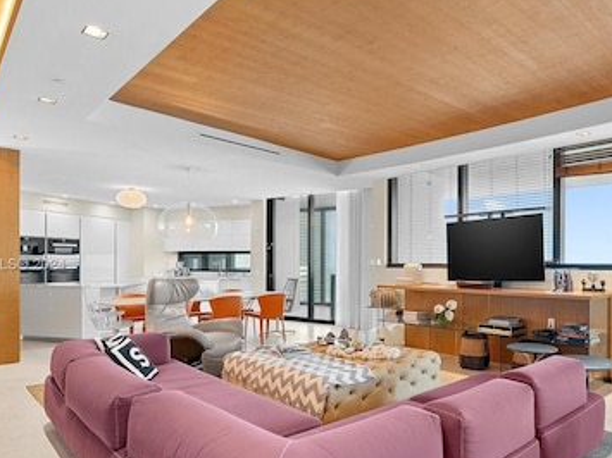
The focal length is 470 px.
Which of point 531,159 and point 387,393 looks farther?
point 531,159

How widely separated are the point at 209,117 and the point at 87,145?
1.63 metres

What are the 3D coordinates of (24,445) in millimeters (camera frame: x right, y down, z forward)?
(-1873, 1505, 3583)

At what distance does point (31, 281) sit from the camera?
1027cm

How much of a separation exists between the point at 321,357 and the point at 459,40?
8.93 ft

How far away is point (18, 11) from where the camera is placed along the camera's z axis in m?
3.04

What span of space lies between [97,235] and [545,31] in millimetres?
10299

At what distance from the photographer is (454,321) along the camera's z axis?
5.94m

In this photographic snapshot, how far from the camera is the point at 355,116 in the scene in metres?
5.18

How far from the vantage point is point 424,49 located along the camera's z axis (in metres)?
3.48

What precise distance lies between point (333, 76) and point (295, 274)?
675 centimetres

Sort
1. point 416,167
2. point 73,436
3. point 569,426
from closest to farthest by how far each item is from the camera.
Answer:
point 569,426 < point 73,436 < point 416,167

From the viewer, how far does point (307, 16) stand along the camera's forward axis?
318 cm

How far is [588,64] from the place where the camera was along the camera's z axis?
3517 mm

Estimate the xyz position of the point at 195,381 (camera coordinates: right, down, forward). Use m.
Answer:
(-0.74, 1.08, 3.47)

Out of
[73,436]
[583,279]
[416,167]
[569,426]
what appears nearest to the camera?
[569,426]

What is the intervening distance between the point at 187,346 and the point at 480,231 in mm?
3647

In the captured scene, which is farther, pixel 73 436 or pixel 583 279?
pixel 583 279

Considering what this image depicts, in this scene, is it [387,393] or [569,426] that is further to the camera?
[387,393]

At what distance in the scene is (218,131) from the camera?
19.4 feet

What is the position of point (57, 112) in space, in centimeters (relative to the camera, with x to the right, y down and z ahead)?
(-217, -103, 495)

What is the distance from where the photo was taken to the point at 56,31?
10.6 ft

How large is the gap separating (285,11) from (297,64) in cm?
80
